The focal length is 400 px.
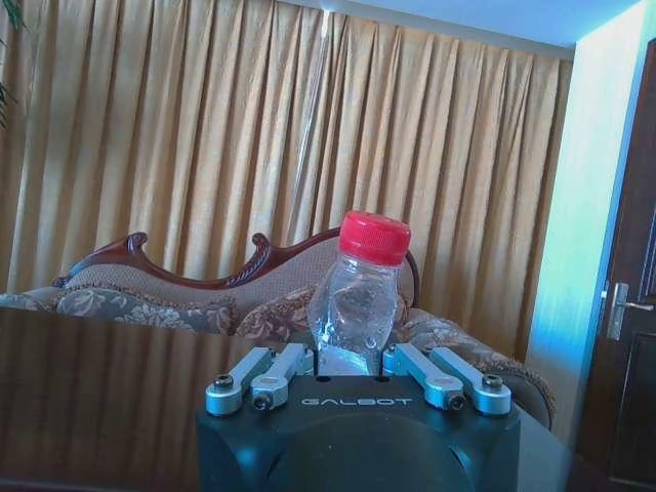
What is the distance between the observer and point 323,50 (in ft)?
7.988

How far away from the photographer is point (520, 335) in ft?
8.565

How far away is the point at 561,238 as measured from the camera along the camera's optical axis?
6.814ft

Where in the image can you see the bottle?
(359, 297)

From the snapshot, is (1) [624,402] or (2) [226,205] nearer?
(1) [624,402]

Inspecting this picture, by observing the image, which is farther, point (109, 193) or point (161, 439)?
point (109, 193)

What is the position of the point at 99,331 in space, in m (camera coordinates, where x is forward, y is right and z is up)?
(0.667, -0.375, -0.139)

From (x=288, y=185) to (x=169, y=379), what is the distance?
6.567ft

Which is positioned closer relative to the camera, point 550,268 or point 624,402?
point 624,402

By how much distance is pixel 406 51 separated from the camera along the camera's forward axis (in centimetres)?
251.8

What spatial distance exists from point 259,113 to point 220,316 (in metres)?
1.319

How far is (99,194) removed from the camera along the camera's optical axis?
7.796 feet

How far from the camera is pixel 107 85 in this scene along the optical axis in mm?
2330

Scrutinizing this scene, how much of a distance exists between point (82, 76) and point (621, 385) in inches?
124.55

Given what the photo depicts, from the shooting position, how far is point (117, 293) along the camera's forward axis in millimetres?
1643

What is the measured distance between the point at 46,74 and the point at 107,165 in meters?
0.604

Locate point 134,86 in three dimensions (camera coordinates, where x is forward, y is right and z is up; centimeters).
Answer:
(234.7, -111.4, 95.7)

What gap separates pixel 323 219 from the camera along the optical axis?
251.2cm
